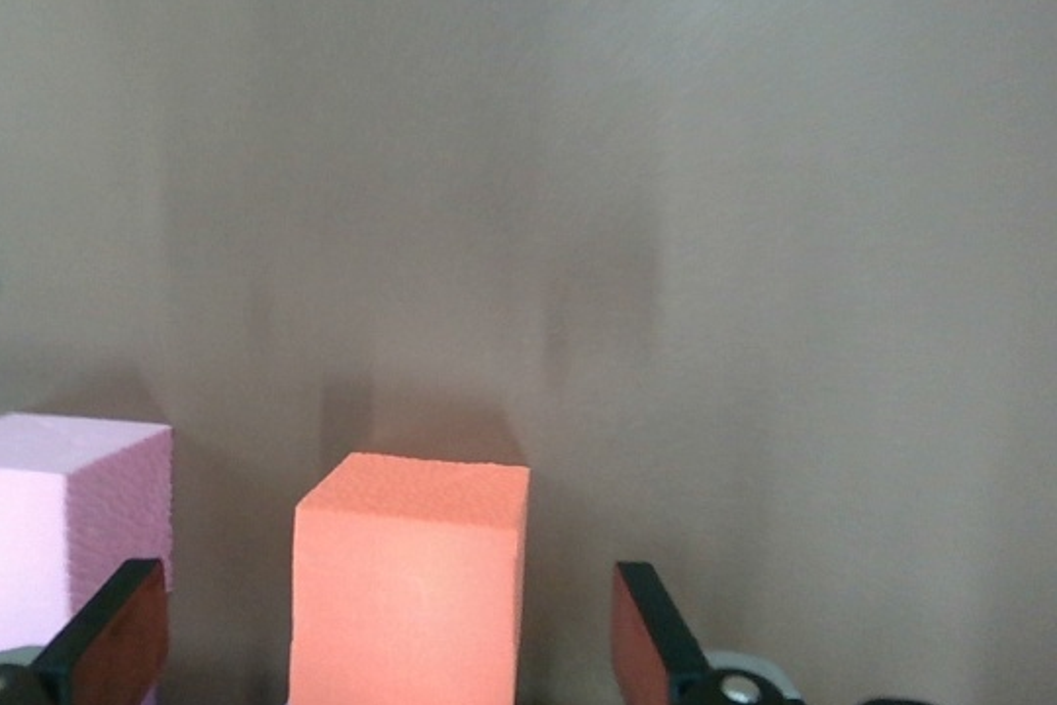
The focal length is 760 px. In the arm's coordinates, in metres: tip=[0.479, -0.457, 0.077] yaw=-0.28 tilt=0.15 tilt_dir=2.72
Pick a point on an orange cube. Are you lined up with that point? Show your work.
Orange cube: pixel (406, 600)
Where the gripper would land: (409, 561)
Gap right in the picture ≈ 0.000 m
Gap up in the picture ≈ -0.009 m
Picture right, in the arm's axes = (cos(yaw), sin(yaw)) = (cos(-0.28), sin(-0.28)) = (0.961, -0.276)
Picture up, in the arm's axes = (-sin(yaw), cos(yaw)) = (0.276, 0.961)
Move = gap right * picture right + gap up * picture up = 0.000 * (0.961, -0.276) + (-0.009) * (0.276, 0.961) = (-0.002, -0.009) m
Target = tip + move = (0.479, -0.457) + (-0.002, -0.009) = (0.477, -0.466) m
Length of the move = sqrt((-0.002)^2 + (-0.009)^2) = 0.009 m
Lined up (within 0.02 m)? 0.009 < 0.02, so yes
